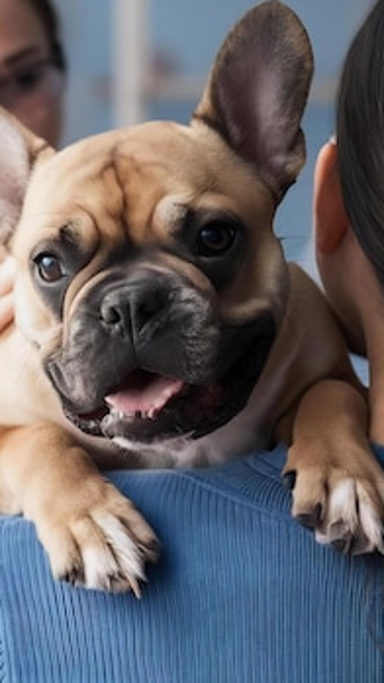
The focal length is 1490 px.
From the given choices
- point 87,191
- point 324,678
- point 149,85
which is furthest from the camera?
point 149,85

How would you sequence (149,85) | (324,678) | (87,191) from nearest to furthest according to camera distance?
(324,678) < (87,191) < (149,85)

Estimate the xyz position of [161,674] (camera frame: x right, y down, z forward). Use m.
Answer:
(-0.01, 0.15, 0.69)

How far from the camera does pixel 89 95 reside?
4583 mm

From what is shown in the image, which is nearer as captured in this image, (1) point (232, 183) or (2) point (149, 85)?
(1) point (232, 183)

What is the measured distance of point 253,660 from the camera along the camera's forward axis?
0.69 m

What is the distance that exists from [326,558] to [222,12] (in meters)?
4.29

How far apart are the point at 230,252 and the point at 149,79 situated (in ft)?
11.2

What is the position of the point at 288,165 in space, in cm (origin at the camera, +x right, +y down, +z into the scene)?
(6, -11, 94)

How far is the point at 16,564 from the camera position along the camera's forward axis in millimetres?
719

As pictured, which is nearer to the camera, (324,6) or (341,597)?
(341,597)

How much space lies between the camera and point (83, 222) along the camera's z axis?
0.89 metres

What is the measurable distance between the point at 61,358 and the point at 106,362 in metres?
0.05

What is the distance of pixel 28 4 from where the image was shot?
1.52m

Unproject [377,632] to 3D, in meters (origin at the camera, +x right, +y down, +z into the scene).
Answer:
(0.08, 0.13, 0.68)

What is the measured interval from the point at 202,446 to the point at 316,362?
9 centimetres

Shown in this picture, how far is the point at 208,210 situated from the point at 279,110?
0.08m

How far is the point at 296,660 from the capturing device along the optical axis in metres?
0.69

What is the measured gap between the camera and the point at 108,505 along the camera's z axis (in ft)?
2.51

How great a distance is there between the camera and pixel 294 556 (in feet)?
2.29

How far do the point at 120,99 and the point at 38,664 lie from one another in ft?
11.7

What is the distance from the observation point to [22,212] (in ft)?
3.22

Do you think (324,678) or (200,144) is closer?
(324,678)
